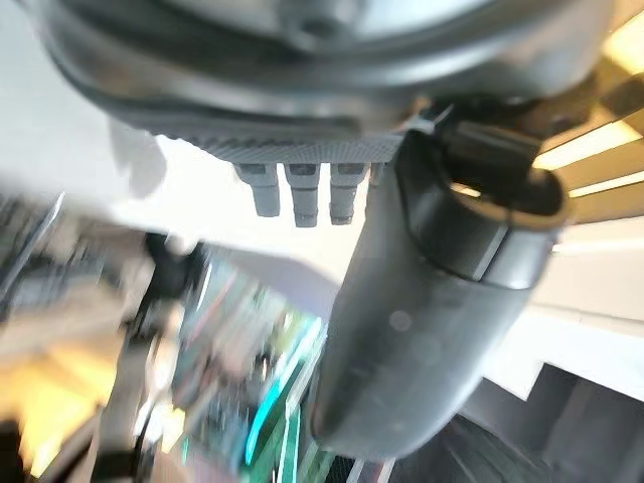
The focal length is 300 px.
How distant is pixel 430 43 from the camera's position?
0.043 meters

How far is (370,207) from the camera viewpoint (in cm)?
7.0

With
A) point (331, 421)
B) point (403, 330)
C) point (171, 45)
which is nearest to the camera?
point (171, 45)

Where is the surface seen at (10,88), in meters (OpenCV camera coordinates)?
(-0.117, -0.060, 0.107)

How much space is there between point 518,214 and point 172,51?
5.9 centimetres

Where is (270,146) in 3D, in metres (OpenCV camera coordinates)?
(-0.015, -0.025, 0.071)

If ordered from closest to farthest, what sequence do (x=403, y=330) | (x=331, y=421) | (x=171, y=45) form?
1. (x=171, y=45)
2. (x=403, y=330)
3. (x=331, y=421)

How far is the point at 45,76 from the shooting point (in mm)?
109

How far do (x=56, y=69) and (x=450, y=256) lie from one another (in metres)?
0.074

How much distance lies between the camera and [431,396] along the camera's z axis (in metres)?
0.073

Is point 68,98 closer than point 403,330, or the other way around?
point 403,330

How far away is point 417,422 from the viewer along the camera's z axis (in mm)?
78

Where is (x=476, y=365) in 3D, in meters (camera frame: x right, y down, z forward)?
(0.031, 0.024, 0.067)

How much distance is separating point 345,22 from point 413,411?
0.080 metres

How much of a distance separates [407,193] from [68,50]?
5.7cm

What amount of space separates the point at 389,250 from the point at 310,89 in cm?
3.2

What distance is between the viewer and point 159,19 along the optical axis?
4.1cm

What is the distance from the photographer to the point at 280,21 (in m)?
0.040

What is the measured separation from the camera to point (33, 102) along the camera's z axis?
0.115m

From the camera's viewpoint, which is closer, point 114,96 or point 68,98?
point 114,96

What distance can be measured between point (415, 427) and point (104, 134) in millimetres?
187

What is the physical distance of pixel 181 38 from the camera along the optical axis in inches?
1.68

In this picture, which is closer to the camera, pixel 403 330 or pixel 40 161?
pixel 403 330
